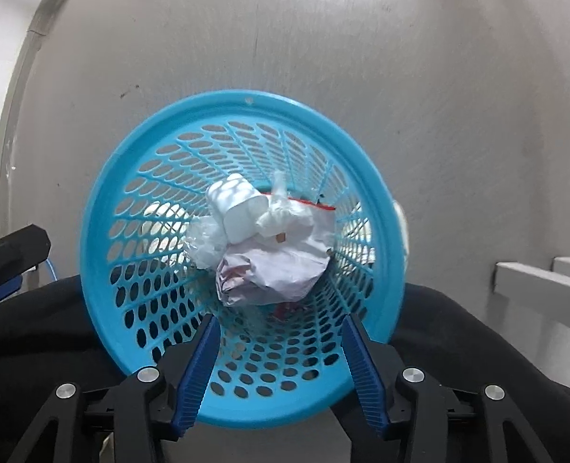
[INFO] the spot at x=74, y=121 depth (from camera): 49 cm
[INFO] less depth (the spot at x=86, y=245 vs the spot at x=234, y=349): the spot at x=86, y=245
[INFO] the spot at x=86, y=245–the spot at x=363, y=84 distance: 44 cm
